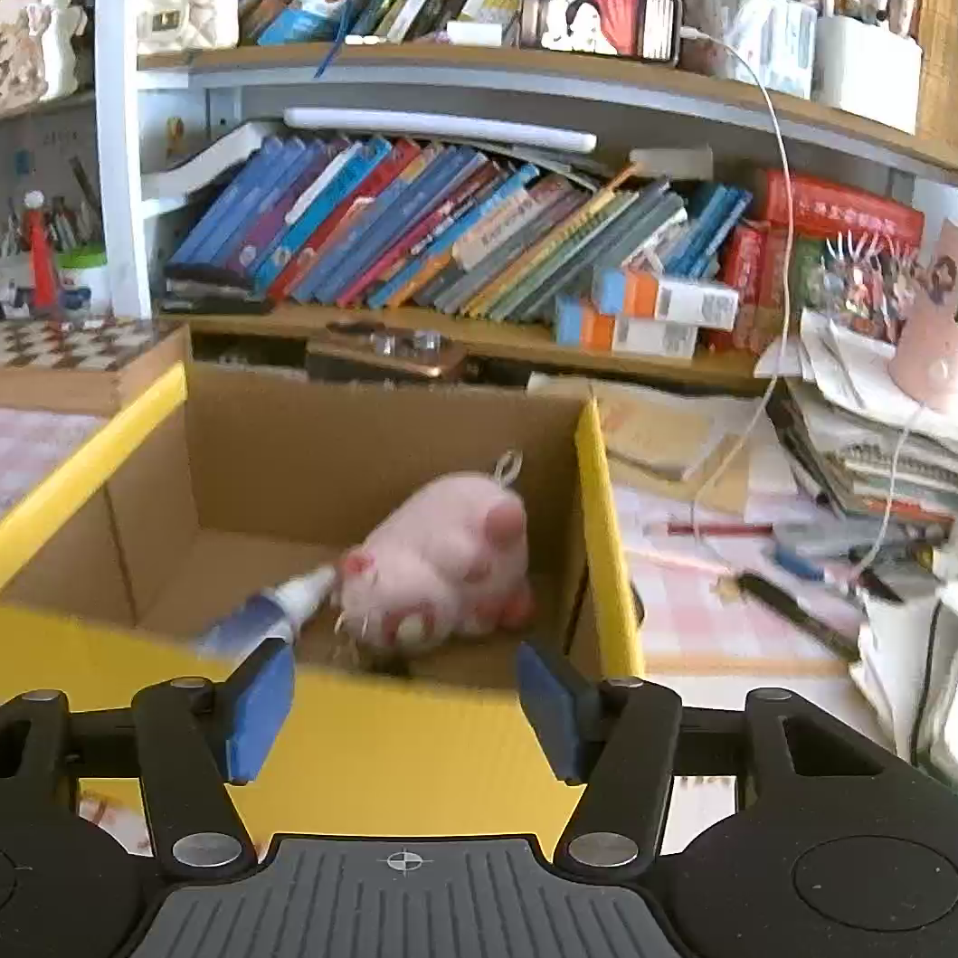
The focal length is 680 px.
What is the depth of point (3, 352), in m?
0.601
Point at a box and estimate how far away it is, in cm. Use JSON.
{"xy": [226, 482], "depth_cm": 41.1}
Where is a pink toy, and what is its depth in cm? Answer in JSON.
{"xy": [438, 573], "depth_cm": 32.6}
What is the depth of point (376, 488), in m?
0.394
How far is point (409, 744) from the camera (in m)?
0.189
